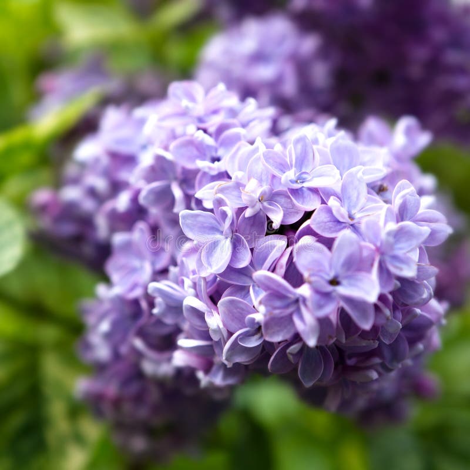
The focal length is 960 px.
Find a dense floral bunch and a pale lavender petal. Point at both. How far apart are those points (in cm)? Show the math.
Dense floral bunch: pixel (249, 258), depth ≈ 23.1 cm
Pale lavender petal: pixel (353, 191), depth ≈ 23.2 cm
Difference in the image plane ≈ 3.0 cm
Depth difference = 23.2 − 23.1 = 0.1 cm
Distance = √(difference in the image plane² + depth difference²) = √(3.0² + 0.1²) = 3.0 cm
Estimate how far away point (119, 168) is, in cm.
29.4
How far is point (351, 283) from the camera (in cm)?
21.9
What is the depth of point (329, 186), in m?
0.235
